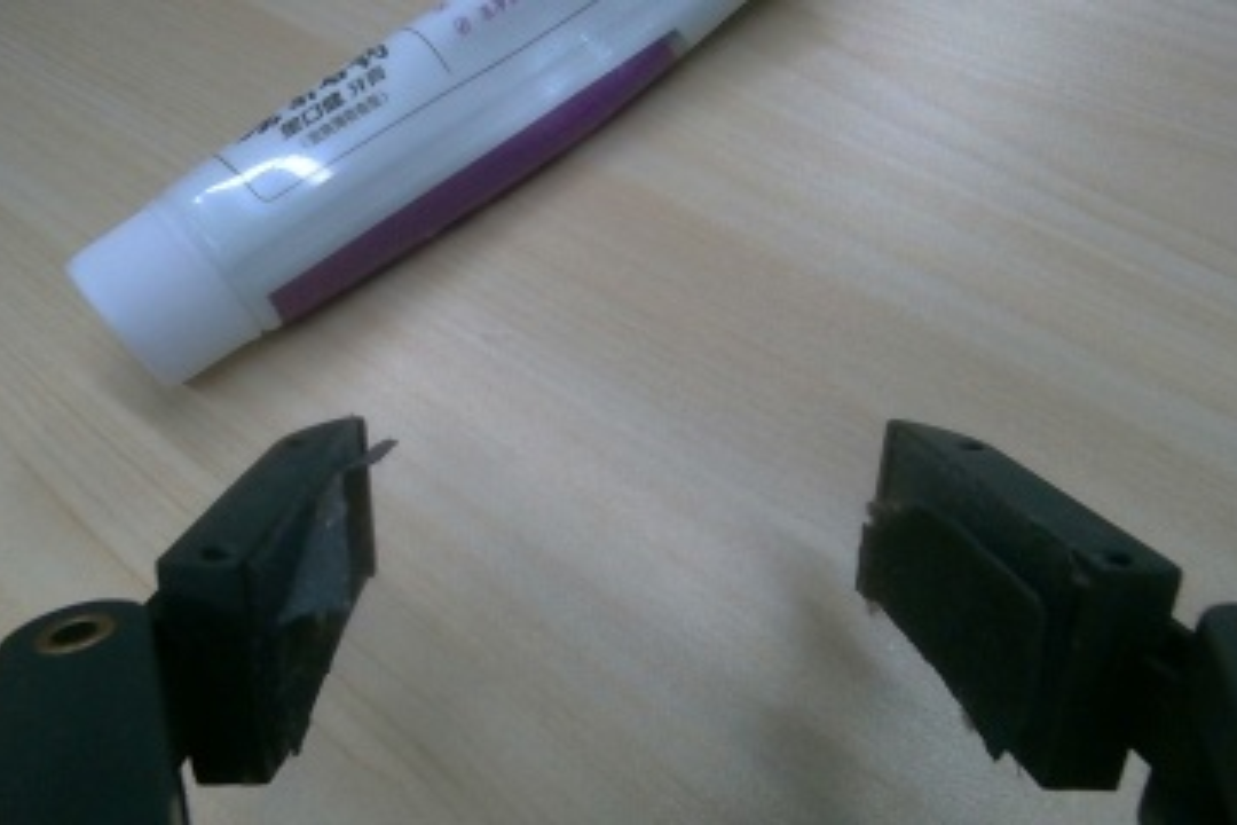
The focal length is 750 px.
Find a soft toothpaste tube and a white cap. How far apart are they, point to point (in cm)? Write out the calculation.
Soft toothpaste tube: pixel (496, 80), depth ~ 14.4 cm
White cap: pixel (146, 276), depth ~ 12.3 cm
Gap across the image ~ 7.1 cm
Depth gap = 14.4 - 12.3 = 2.1 cm
Straight-line distance = sqrt(gap across the image**2 + depth gap**2) = sqrt(7.1**2 + 2.1**2) = 7.4 cm
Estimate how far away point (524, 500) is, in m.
0.130
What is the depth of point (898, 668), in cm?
11.4
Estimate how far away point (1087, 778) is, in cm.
6.9
